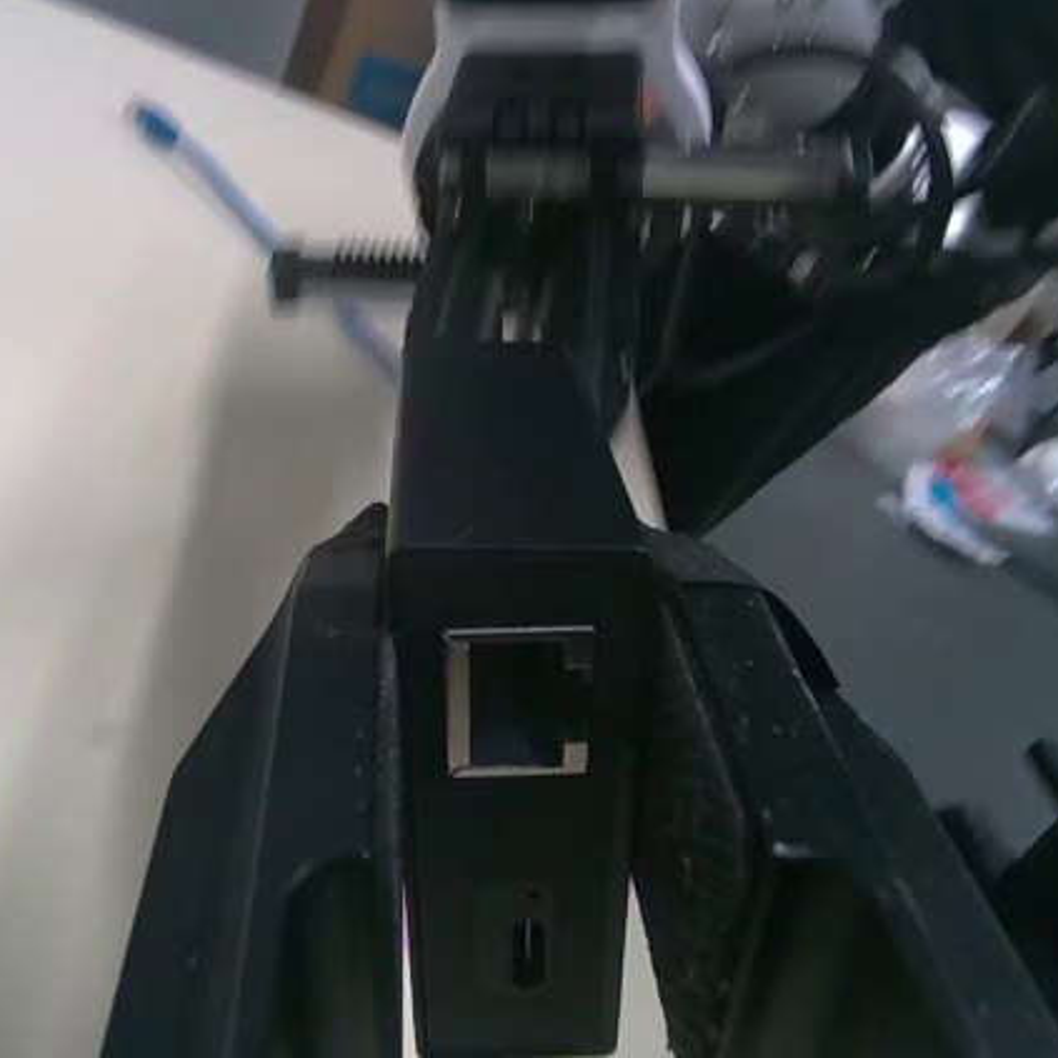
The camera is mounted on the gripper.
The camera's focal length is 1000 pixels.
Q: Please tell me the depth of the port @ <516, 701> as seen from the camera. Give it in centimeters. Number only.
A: 7.5
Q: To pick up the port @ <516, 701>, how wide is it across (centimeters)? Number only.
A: 1.1
